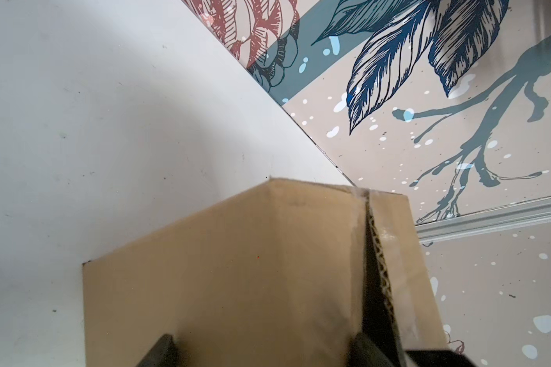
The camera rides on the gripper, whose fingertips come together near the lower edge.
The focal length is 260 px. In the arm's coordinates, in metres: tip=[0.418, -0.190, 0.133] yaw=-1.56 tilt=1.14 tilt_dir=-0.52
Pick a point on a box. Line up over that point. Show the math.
Box: at (245, 279)
Where the gripper would land: (258, 347)
Error right in the image ≈ -0.026 m
Error up in the image ≈ 0.017 m
Image right, in the arm's axes = (cos(yaw), sin(yaw)) = (cos(-1.56), sin(-1.56)) = (0.011, -1.000)
Image up, in the arm's axes = (-sin(yaw), cos(yaw)) = (1.000, 0.011)
Move = error right × image right + error up × image up = -0.026 × (0.011, -1.000) + 0.017 × (1.000, 0.011) = (0.017, 0.026) m
Target = tip + move = (0.418, -0.190) + (0.017, 0.026) = (0.435, -0.164) m
Length of the move = √(0.017² + 0.026²) = 0.031 m
Lined up before the move (within 0.02 m)? 0.031 ≥ 0.02, so no
